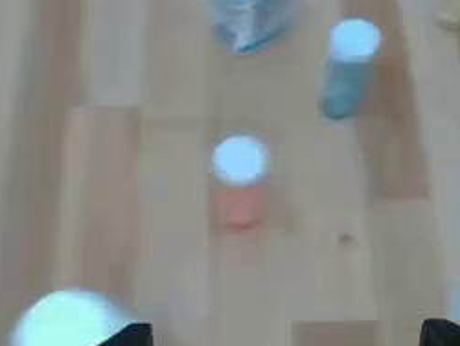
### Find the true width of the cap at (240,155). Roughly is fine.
0.03 metres

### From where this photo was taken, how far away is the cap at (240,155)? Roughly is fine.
0.30 metres

